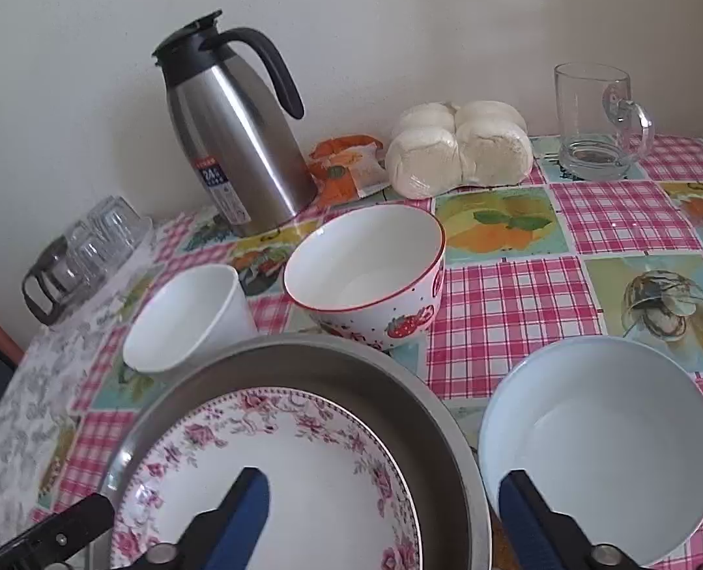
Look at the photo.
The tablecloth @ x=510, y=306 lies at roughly 0.271 m from the camera.
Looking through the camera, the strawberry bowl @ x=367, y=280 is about 0.334 m away.
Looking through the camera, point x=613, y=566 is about 0.051 m away.
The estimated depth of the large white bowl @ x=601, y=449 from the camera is 0.155 m.
